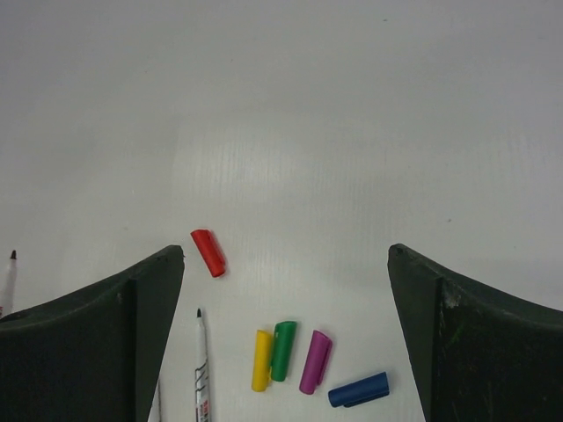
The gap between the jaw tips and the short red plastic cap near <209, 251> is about 5.5 inches.
